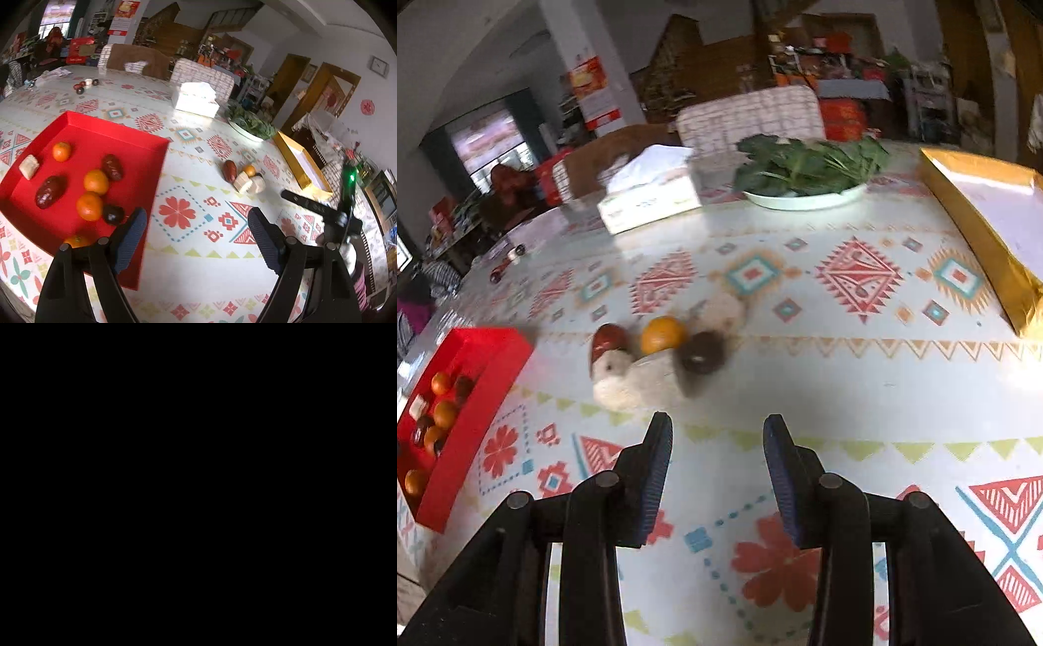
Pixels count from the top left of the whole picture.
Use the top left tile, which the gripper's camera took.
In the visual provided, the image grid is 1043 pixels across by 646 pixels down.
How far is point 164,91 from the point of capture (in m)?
0.522

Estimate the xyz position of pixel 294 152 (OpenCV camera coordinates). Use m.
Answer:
(0.479, -0.078, 0.648)

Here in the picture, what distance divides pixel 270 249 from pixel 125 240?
0.269 ft

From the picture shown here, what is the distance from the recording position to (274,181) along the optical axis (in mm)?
379

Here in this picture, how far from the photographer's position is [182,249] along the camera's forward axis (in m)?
0.175

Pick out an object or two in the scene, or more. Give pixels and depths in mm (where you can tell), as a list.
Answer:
- red date [229, 170]: 286 mm
- gold box [300, 162]
- dark fruit [113, 214]: 146 mm
- pale chunk [29, 166]
- tissue box [196, 100]: 429 mm
- red tray [139, 141]: 261 mm

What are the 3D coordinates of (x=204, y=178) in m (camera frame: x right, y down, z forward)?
(0.013, 0.020, 0.283)

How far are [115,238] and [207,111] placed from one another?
1.507 ft

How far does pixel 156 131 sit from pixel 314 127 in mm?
1863

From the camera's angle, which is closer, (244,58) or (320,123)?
(320,123)

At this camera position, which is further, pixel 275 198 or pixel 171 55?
pixel 171 55

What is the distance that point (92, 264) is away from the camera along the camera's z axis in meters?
0.048

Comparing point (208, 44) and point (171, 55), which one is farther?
point (171, 55)

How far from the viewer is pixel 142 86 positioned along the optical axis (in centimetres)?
49.7

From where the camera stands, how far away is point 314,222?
1.064 ft

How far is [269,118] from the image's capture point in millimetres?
3125

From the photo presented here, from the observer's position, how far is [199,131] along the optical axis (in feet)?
1.297

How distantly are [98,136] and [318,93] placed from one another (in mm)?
3254
